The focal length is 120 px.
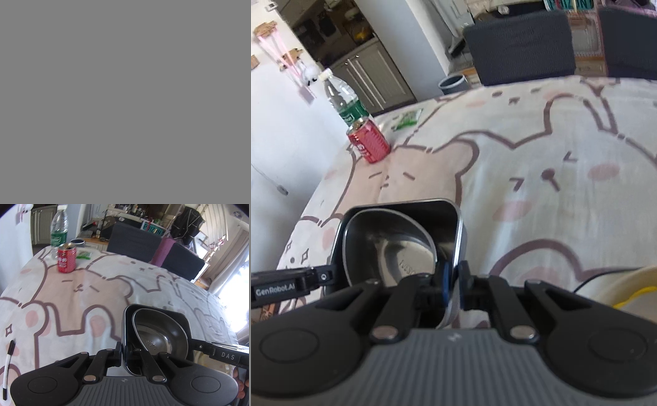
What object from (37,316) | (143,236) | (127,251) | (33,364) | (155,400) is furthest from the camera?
(127,251)

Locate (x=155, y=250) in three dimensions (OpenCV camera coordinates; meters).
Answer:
(0.261, -0.546, 0.815)

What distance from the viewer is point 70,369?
0.216 ft

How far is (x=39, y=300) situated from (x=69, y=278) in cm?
12.3

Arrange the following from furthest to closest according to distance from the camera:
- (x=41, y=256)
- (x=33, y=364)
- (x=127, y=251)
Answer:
(x=127, y=251) → (x=41, y=256) → (x=33, y=364)

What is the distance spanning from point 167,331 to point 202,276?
3.228 metres

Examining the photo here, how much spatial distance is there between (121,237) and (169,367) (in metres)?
0.889

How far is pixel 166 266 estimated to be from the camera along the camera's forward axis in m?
0.997

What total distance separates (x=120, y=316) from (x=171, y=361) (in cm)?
24.2

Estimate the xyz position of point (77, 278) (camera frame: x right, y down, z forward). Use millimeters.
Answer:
(-151, -126, 340)

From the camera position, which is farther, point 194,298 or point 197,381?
point 194,298

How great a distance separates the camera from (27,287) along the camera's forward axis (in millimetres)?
264

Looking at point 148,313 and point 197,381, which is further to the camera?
point 148,313

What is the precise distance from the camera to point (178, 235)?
1.395 m

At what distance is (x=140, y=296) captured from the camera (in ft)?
1.242

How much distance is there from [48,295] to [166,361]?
0.330 metres

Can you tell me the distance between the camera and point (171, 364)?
0.233ft

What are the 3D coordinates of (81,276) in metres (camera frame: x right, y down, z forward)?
(-0.141, -0.135, 0.351)

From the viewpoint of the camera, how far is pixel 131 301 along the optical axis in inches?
13.93

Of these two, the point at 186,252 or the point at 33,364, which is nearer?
the point at 33,364

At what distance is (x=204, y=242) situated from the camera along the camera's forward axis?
1.415 meters

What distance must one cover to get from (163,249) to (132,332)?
72.94 inches

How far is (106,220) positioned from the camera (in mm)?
1393
